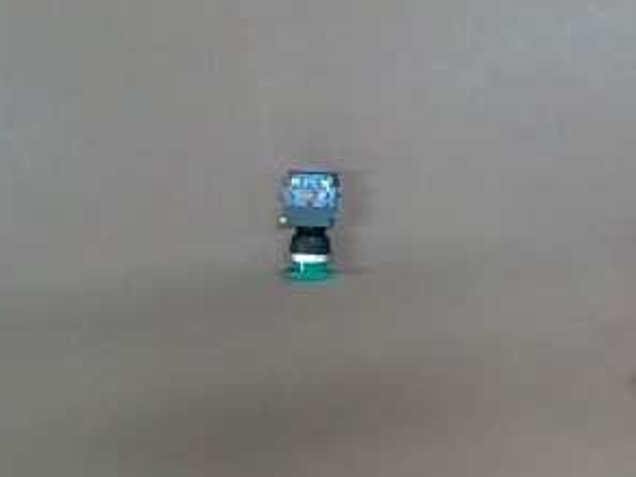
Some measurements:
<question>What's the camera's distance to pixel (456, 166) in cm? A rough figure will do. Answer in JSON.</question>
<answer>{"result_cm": 62}</answer>
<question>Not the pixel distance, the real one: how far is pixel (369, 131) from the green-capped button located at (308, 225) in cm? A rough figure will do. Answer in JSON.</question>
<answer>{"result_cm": 8}</answer>
